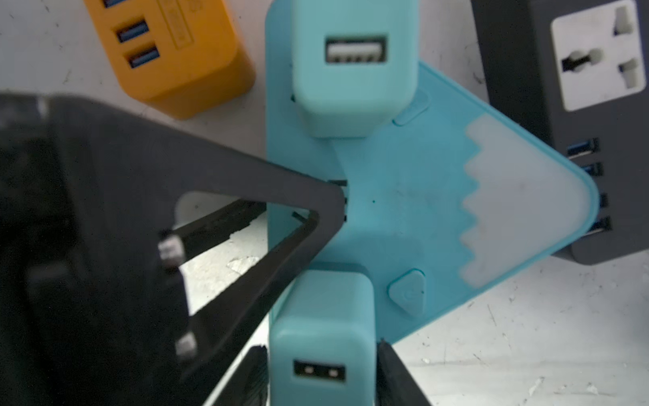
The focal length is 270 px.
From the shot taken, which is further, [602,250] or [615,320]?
[615,320]

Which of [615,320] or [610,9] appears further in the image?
[615,320]

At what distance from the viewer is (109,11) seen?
0.326ft

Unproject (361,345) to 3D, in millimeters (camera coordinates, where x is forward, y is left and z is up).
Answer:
(68, -9, -33)

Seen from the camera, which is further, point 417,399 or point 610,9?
point 610,9

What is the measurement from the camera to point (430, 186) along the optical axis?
3.87 inches

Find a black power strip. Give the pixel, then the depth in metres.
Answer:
(587, 95), 0.111 metres

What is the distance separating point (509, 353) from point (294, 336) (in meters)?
0.146

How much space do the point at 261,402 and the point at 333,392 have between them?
3.2 cm

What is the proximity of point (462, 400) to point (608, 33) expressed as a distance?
0.175m

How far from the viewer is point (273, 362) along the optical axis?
6.9 centimetres

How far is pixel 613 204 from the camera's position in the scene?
0.115 m

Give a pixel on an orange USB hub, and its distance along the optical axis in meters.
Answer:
(175,41), 0.101 meters

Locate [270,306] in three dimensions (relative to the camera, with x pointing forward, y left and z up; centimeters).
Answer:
(7.8, 1.6, -2.8)

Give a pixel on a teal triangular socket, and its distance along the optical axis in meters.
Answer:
[395, 203], 0.100 meters

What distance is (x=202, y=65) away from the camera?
4.03 inches

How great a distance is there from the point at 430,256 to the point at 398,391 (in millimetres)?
46

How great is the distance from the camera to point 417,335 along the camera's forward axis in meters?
0.149

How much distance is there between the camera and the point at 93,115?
3.6 centimetres

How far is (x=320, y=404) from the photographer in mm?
69
